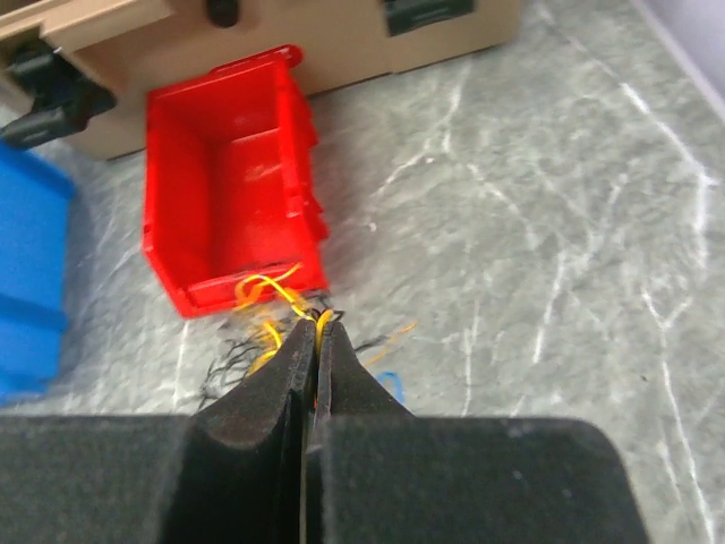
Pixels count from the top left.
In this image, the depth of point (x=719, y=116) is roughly 364 mm.
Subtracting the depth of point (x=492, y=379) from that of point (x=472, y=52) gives 81 mm.
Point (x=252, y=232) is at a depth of 415 mm.
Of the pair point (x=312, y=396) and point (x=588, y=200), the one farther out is point (x=588, y=200).
